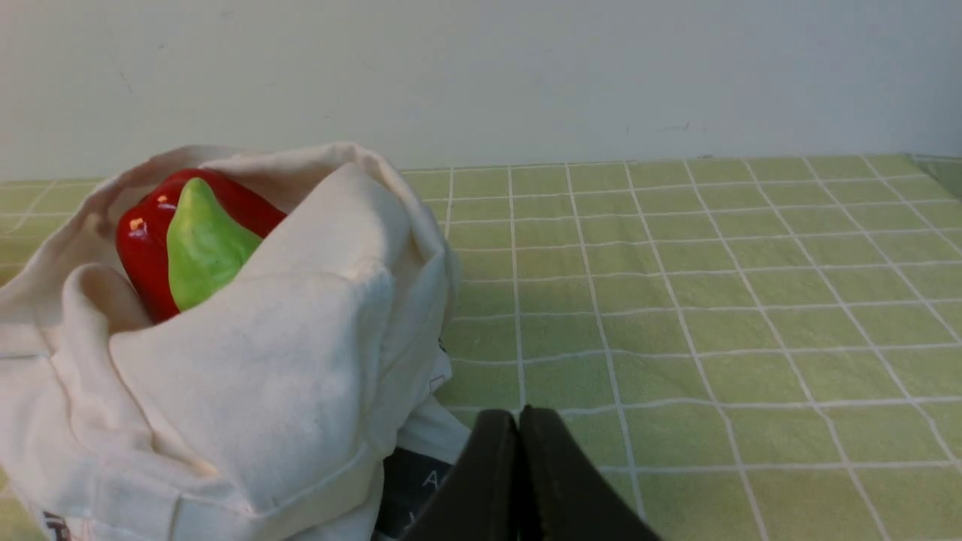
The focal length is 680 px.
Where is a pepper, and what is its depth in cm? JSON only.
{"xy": [195, 228], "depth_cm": 25.1}
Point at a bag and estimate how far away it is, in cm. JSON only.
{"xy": [198, 427], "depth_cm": 20.1}
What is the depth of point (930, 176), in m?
0.542
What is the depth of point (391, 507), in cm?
25.2
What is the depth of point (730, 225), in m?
0.492
